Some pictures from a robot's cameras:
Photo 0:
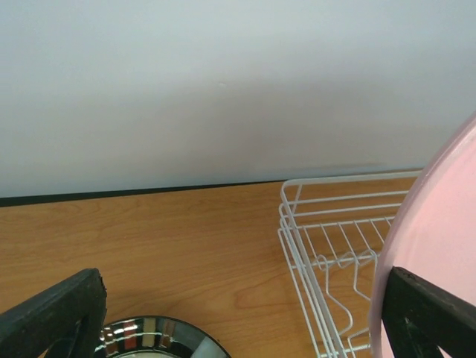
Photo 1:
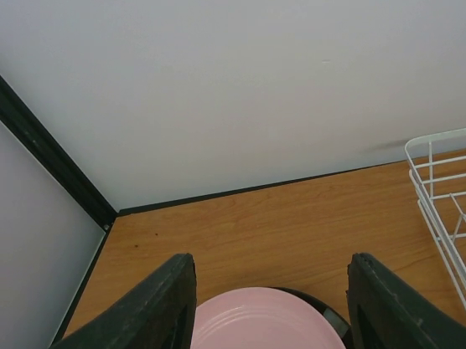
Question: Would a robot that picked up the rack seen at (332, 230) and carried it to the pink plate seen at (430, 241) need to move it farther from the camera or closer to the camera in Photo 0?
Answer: closer

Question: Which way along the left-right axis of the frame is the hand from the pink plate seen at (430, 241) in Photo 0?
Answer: left

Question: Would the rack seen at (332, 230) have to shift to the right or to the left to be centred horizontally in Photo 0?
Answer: left

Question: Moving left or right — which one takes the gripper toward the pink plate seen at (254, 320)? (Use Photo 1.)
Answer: left

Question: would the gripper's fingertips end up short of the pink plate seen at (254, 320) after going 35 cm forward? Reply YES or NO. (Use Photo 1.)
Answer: NO

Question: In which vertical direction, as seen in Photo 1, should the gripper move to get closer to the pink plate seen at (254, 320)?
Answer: down

